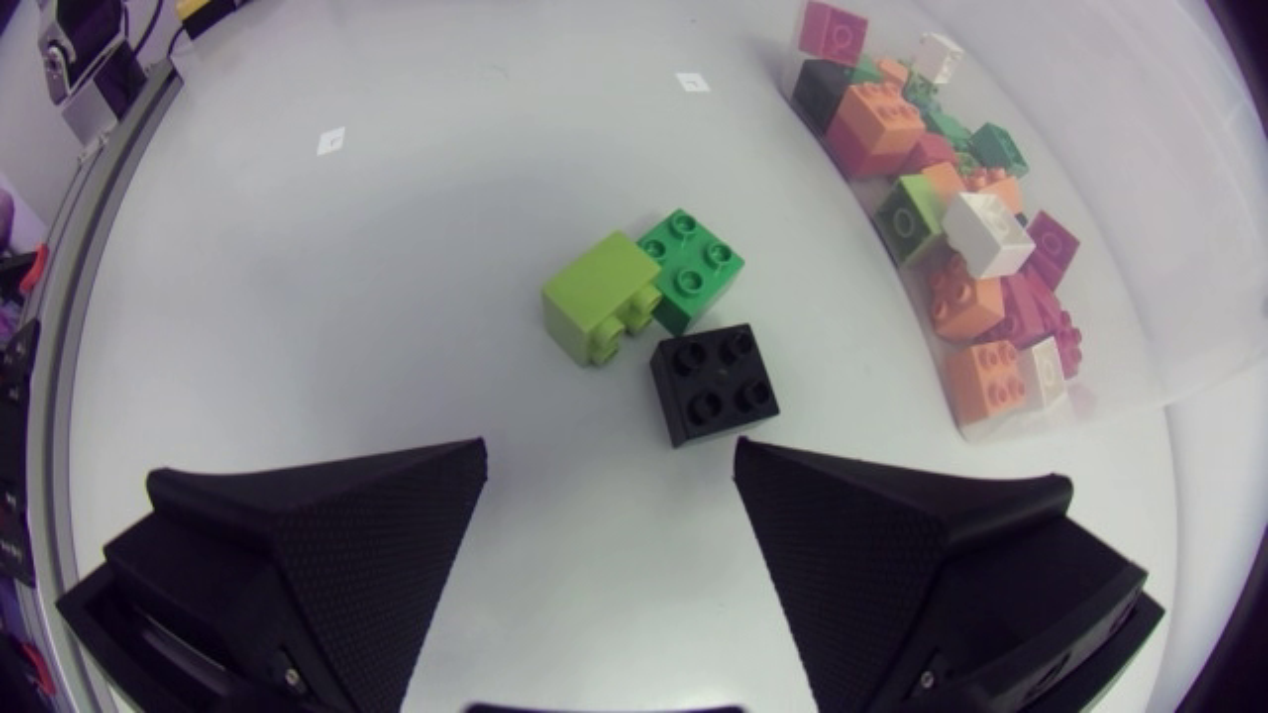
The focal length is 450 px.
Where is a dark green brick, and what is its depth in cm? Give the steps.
Pixel: (690, 266)
Edges: (640, 239), (713, 302)
Size in the image = √((713 - 640)² + (302 - 239)²) = 96 px
Actual size ≈ 3.2 cm
Distance from the camera = focal length × actual size / size in the image = 450 × 3.2 / 96 = 15.0 cm
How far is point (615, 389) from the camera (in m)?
0.149
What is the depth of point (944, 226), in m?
0.139
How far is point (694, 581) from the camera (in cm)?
12.6
